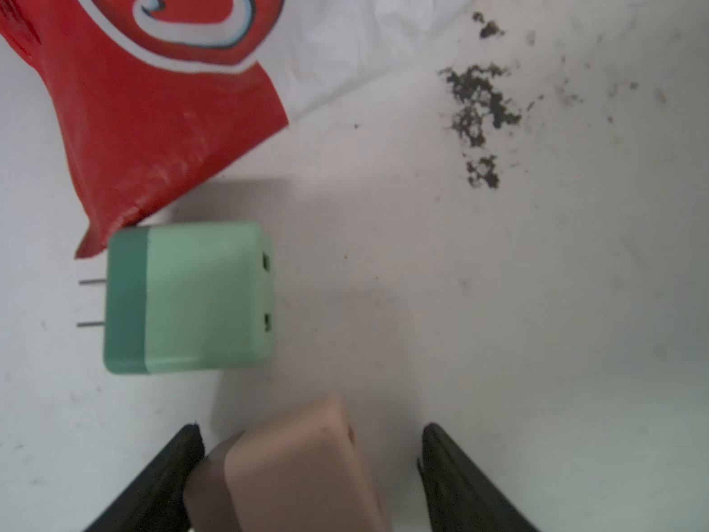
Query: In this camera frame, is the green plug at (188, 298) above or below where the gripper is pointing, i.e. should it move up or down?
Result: up
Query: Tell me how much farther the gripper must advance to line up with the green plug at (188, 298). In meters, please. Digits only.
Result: 0.012
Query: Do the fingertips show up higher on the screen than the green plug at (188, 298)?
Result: no
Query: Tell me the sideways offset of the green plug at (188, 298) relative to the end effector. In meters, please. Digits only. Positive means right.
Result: -0.034
